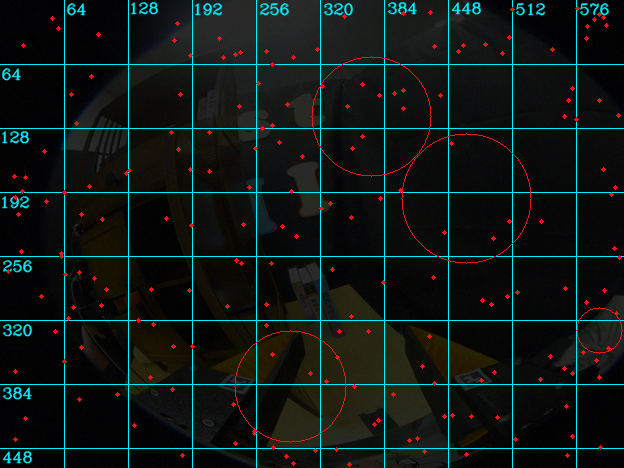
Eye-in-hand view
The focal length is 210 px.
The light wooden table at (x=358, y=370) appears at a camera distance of 0.41 m.
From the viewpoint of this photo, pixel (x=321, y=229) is 1.06 m away.
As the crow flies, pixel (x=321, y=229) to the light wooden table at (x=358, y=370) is 0.78 m.
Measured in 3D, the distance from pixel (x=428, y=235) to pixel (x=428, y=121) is 0.44 m.
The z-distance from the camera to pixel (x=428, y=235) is 0.61 m.
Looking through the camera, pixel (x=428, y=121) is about 0.51 m away.
